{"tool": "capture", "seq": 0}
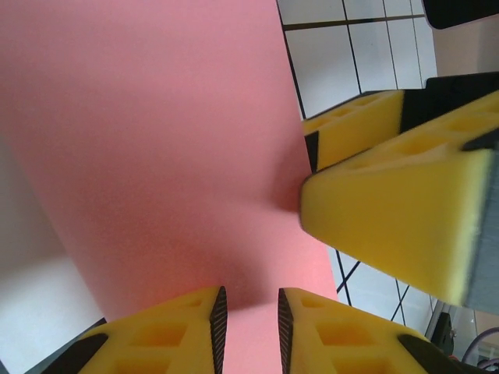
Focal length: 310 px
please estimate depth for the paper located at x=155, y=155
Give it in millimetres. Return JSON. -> {"estimate_mm": 88}
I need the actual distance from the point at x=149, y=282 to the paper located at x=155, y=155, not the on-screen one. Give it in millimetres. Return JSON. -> {"estimate_mm": 40}
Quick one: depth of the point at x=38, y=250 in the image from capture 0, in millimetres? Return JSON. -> {"estimate_mm": 105}
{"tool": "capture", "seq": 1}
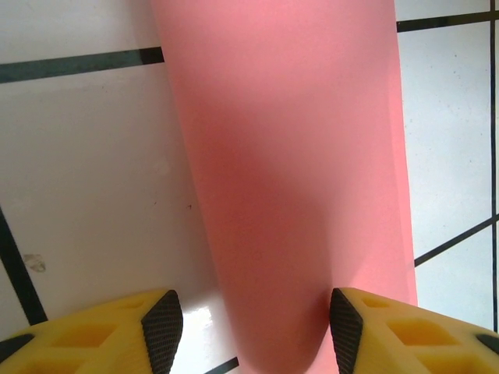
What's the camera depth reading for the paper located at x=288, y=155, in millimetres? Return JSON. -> {"estimate_mm": 99}
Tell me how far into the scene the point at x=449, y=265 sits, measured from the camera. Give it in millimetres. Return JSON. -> {"estimate_mm": 151}
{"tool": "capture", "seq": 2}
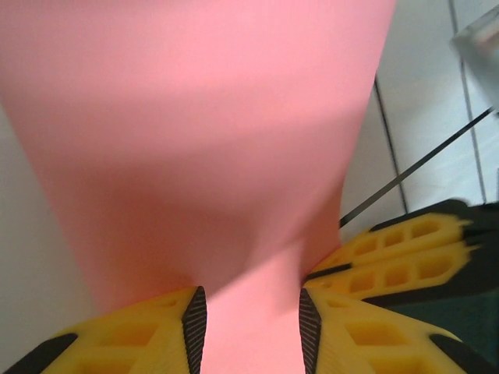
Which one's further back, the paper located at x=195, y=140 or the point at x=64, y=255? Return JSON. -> {"estimate": "paper located at x=195, y=140"}
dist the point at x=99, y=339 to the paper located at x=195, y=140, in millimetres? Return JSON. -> {"estimate_mm": 65}
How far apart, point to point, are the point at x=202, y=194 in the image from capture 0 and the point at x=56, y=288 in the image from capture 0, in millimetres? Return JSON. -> {"estimate_mm": 65}
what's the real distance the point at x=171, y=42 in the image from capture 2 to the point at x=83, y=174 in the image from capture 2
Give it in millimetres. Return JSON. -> {"estimate_mm": 50}
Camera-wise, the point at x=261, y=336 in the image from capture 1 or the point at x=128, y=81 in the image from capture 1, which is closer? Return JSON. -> {"estimate": "point at x=128, y=81 in the image from capture 1"}
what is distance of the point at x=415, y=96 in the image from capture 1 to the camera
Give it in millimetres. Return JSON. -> {"estimate_mm": 125}
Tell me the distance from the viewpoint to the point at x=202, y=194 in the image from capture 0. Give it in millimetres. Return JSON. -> {"estimate_mm": 93}
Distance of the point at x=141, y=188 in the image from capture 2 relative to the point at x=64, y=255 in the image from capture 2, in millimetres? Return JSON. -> {"estimate_mm": 28}
